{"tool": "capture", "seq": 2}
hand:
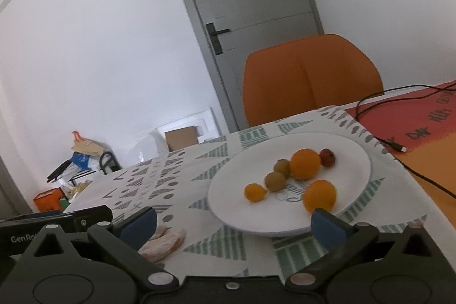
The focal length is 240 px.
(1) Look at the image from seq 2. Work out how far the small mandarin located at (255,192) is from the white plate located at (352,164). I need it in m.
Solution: 0.131
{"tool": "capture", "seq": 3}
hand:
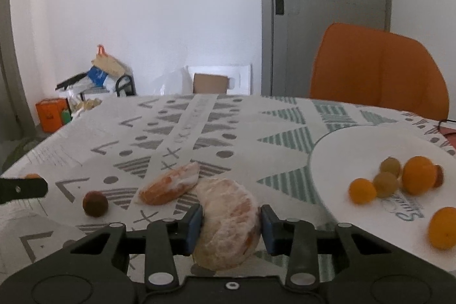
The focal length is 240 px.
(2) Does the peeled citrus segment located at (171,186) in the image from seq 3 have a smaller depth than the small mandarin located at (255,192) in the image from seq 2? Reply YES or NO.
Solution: YES
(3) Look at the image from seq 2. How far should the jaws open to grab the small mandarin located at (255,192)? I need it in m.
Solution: 0.028
